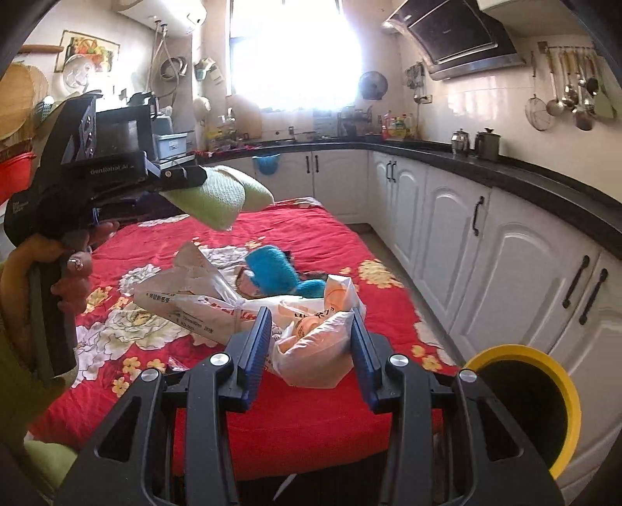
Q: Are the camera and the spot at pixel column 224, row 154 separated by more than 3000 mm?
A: no
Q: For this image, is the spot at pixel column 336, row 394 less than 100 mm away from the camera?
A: no
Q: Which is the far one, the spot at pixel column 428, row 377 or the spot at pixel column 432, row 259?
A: spot at pixel column 432, row 259
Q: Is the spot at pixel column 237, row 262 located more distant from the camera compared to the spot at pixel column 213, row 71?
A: no
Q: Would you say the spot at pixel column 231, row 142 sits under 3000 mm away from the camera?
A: yes
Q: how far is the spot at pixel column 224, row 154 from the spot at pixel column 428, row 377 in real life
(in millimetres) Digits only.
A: 1794
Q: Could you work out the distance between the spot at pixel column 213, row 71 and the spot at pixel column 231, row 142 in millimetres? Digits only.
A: 826
